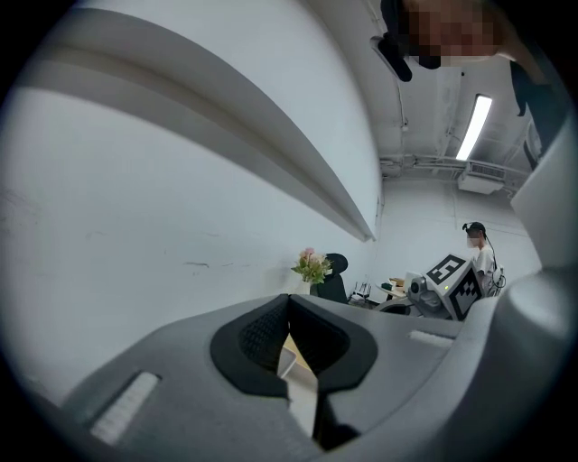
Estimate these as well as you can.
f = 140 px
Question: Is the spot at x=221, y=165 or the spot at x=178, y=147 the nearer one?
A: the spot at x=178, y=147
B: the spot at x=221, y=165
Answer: A

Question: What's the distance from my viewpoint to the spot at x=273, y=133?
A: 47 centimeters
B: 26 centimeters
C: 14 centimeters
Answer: A

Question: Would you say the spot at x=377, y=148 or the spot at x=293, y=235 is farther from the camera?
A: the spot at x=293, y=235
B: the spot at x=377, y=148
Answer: B

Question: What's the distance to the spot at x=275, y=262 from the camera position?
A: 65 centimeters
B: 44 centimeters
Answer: A

